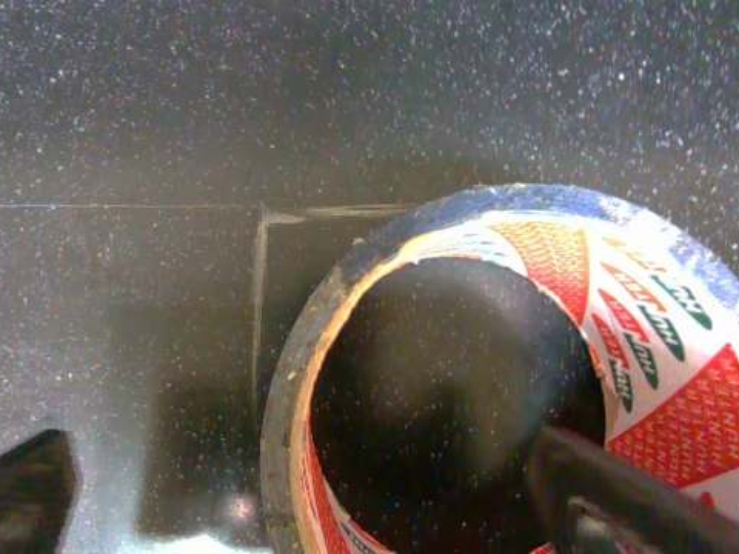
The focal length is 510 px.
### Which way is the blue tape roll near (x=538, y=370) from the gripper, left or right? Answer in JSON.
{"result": "right"}

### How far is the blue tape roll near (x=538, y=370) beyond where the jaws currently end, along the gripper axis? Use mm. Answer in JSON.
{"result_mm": 31}

